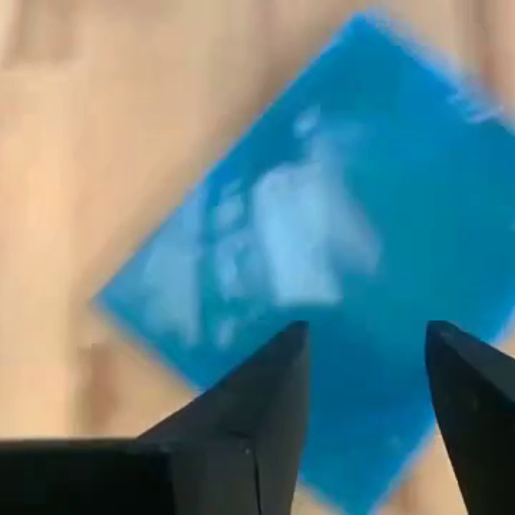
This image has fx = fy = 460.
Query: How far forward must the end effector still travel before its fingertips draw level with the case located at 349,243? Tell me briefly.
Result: Approximately 7.7 cm.
